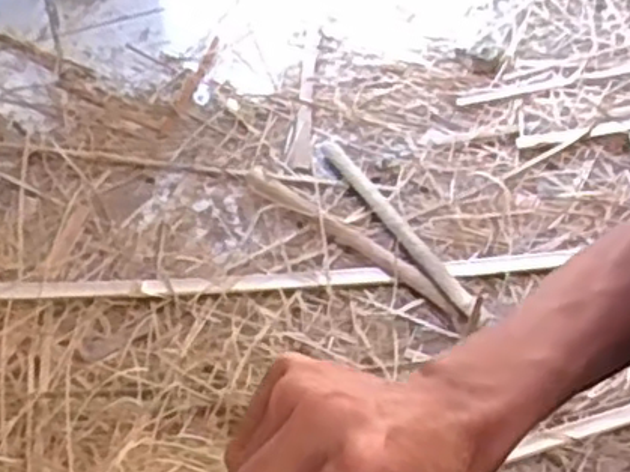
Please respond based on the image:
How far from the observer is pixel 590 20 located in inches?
53.37

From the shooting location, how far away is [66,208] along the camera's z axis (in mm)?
1224

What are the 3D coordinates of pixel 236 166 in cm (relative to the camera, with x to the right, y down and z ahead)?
(-10.8, -9.6, 125.0)

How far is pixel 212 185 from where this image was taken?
123.1 centimetres

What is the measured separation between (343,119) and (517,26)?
0.324m

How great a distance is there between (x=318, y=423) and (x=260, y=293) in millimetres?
811

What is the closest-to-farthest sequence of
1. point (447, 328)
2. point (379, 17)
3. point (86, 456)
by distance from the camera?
point (86, 456)
point (447, 328)
point (379, 17)

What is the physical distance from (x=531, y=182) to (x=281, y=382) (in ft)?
2.976

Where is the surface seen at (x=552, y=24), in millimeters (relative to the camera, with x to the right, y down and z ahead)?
(361, -320, 1361)

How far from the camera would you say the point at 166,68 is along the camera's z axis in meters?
1.368

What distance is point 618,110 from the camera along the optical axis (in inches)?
48.69

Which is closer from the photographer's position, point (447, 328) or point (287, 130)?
point (447, 328)

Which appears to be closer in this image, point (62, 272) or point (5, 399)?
point (5, 399)

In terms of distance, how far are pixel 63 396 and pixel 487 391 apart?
2.475 ft

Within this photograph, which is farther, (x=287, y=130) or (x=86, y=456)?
(x=287, y=130)

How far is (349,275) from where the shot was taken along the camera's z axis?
3.679 feet

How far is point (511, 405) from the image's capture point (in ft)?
1.232

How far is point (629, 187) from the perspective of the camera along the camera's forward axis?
1.172 metres

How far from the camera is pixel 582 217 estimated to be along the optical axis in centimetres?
115.3

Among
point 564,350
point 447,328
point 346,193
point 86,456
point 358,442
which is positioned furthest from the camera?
point 346,193

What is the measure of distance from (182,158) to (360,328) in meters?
0.373

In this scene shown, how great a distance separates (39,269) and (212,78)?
0.395 m

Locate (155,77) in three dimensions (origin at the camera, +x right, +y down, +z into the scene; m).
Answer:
(-0.237, -0.236, 1.361)
